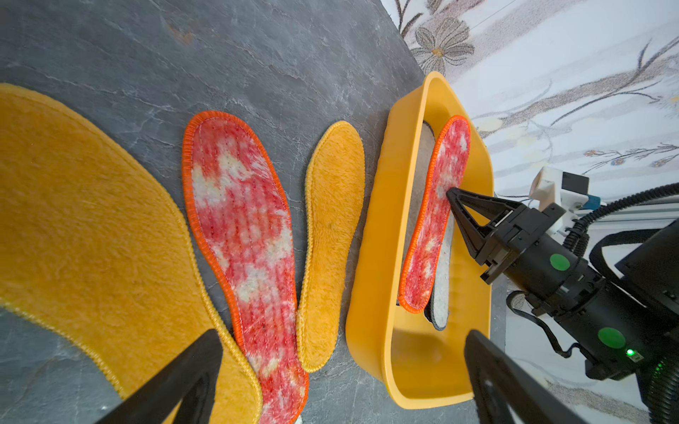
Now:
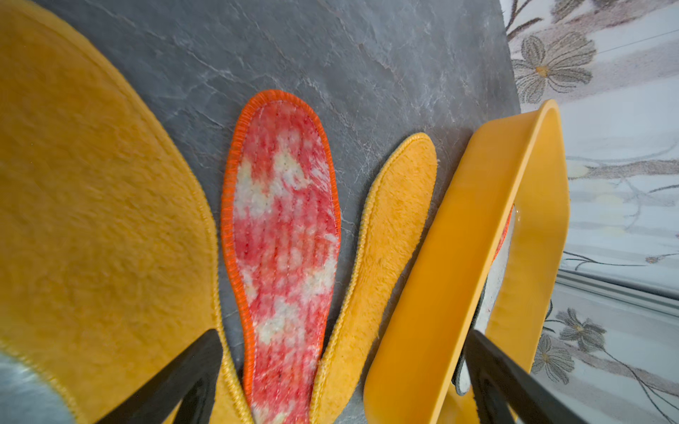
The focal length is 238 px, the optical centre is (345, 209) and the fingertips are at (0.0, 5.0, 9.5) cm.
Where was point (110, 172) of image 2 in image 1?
[97, 189]
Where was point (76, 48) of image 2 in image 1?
[57, 111]
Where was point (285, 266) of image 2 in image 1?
[248, 240]
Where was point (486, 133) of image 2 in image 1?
[396, 110]
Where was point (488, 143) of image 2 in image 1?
[397, 118]
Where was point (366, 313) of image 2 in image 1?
[329, 269]
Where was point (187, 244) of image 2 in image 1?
[164, 232]
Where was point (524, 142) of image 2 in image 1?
[417, 108]
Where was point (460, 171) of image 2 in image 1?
[384, 145]
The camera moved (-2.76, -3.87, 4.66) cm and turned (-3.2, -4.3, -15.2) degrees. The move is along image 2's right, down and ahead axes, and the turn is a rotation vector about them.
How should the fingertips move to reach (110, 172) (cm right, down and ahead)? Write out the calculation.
Same point in image 1: (97, 189)
Lens distortion: small
With the camera's turn undone = (97, 189) rotated by (3.2, 4.3, 15.2) degrees = (143, 119)
Parallax in y = 119 - 172 = -53 px
Pixels from centre = 119 - 209 = -90 px
Depth = (focal length * move down - pixels from centre * move ahead) / parallax = (238 * (-3.87) - (-90) * 4.66) / (-53) = (-921.06 - (-419.4)) / (-53) = -501.66 / (-53) = 9.5 cm
Right of the camera = (x - centre x) * depth / focal length = (110 - 345) * 9.5 / 238 = -9.4 cm
Down from the camera = (y - centre y) * depth / focal length = (172 - 209) * 9.5 / 238 = -1.5 cm
Offset = (right, down, depth) - fingertips = (-9.4, -1.5, 9.5) - (0.0, 5.0, 9.5) = (-9.4, -6.5, 0.0) cm
Would the fingertips close on that exact spot? no
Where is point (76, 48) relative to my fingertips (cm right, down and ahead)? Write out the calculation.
Same point in image 1: (57, 111)
Lens distortion: small
With the camera's turn undone = (57, 111) rotated by (3.2, 4.3, 15.2) degrees = (124, 36)
Parallax in x = 124 - 76 = 48 px
Pixels from centre = 124 - 345 = -221 px
Depth = (focal length * move right - pixels from centre * move ahead) / parallax = (238 * (-2.76) - (-221) * 4.66) / 48 = (-656.88 - (-1029.86)) / 48 = 372.98 / 48 = 7.8 cm
Right of the camera ≈ -8.8 cm
Down from the camera ≈ -4.9 cm
Offset = (right, down, depth) - fingertips = (-8.8, -4.9, 7.8) - (0.0, 5.0, 9.5) = (-8.8, -9.9, -1.7) cm
Would the fingertips close on that exact spot? no
